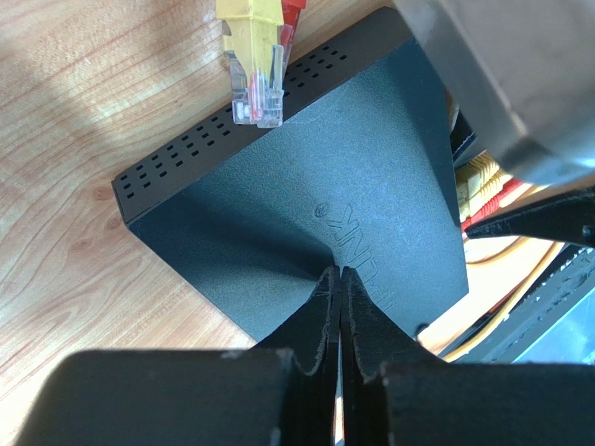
The loose yellow plug @ (x=255, y=83) lies at roughly 9.5 centimetres from the camera.
Subtracting the depth of the point at (x=361, y=174) from that of the point at (x=142, y=301) gives 2.1 centimetres.
The direct distance between the switch @ (x=331, y=204) and the loose yellow plug @ (x=255, y=83) works out to 5.0 centimetres.
The vector from the point at (x=113, y=274) to the point at (x=178, y=248) has a length of 3.7 centimetres.
